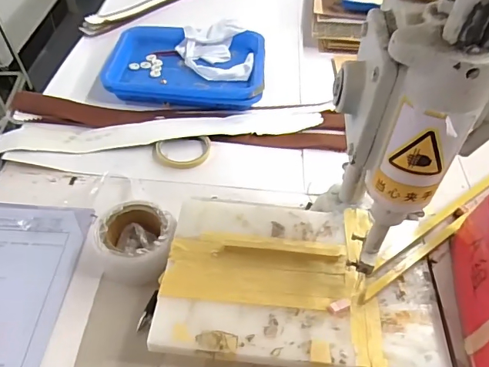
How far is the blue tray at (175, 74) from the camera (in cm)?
81.0
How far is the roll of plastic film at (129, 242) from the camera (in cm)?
54.3
